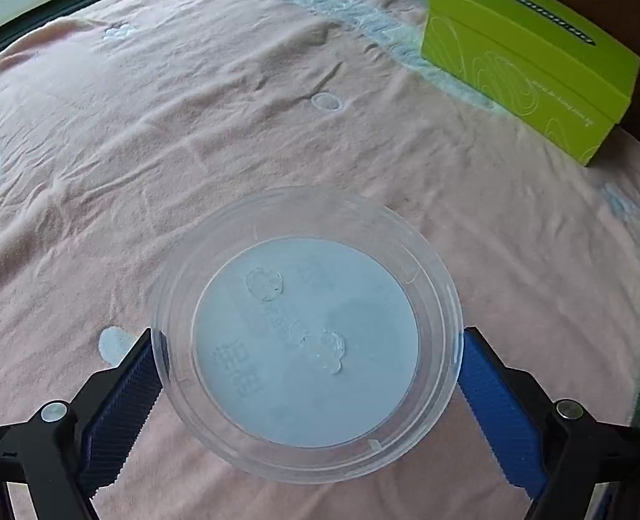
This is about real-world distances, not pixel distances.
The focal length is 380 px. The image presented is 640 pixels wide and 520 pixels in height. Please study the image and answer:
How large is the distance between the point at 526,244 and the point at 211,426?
22.0 cm

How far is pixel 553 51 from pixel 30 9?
25.45 inches

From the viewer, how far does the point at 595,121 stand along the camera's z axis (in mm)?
249

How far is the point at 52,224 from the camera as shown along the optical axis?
19.9 centimetres

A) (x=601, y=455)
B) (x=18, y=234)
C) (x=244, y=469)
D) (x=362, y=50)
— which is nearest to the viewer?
(x=601, y=455)

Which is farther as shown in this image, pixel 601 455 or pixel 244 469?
pixel 244 469

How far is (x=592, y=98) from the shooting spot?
0.783 feet

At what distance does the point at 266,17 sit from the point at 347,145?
0.229m

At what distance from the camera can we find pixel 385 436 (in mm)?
108

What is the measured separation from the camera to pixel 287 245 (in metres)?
0.128

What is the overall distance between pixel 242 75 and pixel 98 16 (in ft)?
0.876

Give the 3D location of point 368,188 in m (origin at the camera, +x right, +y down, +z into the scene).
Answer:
(0.031, -0.045, 0.240)

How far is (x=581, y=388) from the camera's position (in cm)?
18.0

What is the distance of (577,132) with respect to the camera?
27.1 centimetres

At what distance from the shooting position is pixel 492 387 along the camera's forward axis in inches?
3.52

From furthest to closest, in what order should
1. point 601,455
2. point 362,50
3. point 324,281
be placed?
point 362,50 > point 324,281 > point 601,455

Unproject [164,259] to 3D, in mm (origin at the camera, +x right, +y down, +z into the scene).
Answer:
(-85, 1, 200)

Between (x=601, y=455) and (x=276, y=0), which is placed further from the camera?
(x=276, y=0)

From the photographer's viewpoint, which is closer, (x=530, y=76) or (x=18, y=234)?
(x=18, y=234)

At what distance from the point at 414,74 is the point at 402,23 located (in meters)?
0.121

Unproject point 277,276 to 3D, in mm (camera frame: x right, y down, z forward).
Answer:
(-14, 5, 125)

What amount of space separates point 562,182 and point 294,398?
0.925 feet

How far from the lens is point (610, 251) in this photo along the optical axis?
23.6cm
